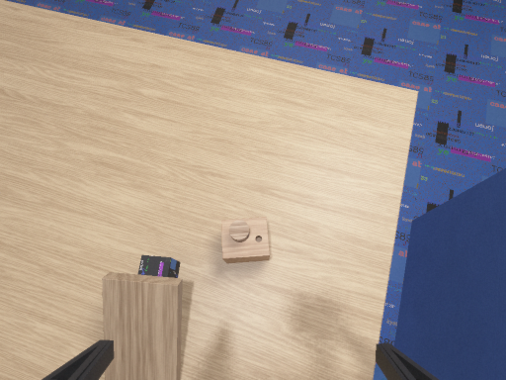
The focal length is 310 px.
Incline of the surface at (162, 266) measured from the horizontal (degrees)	0
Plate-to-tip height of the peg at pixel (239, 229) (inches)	0.7
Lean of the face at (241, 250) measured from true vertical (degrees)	90
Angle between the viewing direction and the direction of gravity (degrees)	20
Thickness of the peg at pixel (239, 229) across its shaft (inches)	1.1
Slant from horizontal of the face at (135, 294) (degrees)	30
